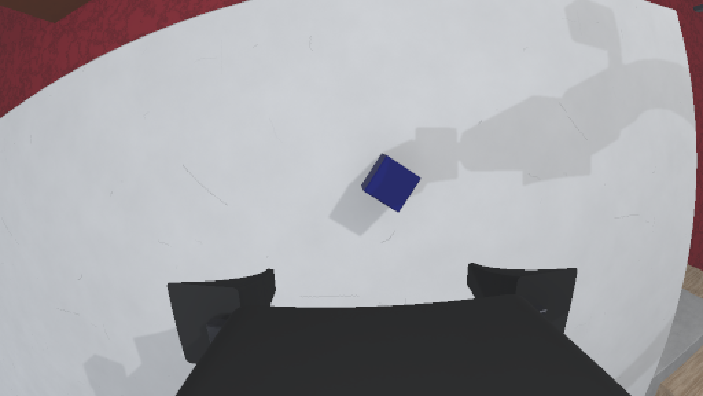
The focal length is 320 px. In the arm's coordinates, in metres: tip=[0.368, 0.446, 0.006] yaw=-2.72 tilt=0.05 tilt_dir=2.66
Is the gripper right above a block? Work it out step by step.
Block: at (390, 182)
Where the gripper would land: (360, 225)
Offset right in the picture ≈ 0.020 m
Offset up in the picture ≈ 0.039 m
Picture right, in the arm's axes = (cos(yaw), sin(yaw)) = (cos(-2.72), sin(-2.72)) = (-0.912, -0.409)
Picture up, in the arm's axes = (-sin(yaw), cos(yaw)) = (0.409, -0.912)
Move = offset right × picture right + offset up × picture up = 0.020 × (-0.912, -0.409) + 0.039 × (0.409, -0.912) = (-0.002, -0.044) m
New position = tip + move = (0.368, 0.446) + (-0.002, -0.044) = (0.366, 0.402) m
Length of the move = √((-0.002)² + (-0.044)²) = 0.044 m
Lined up (within 0.02 m)? 0.044 ≥ 0.02, so no
